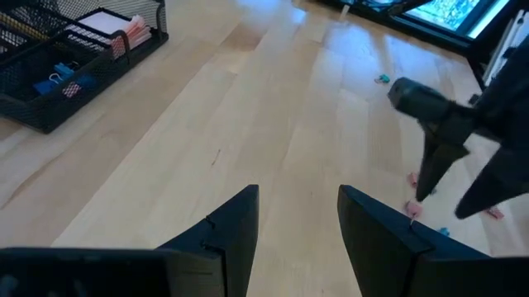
How far do the arm's fingertips sit from the black organizer located at (x=46, y=40) (m)? Roughly 0.297 meters
